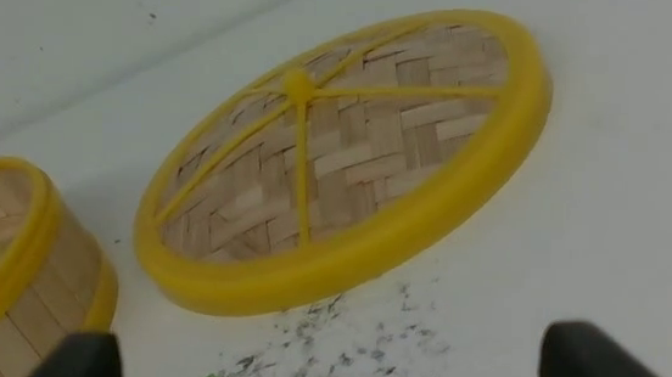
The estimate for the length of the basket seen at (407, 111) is 0.212 metres.
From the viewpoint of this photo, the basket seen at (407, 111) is 0.507 metres away.
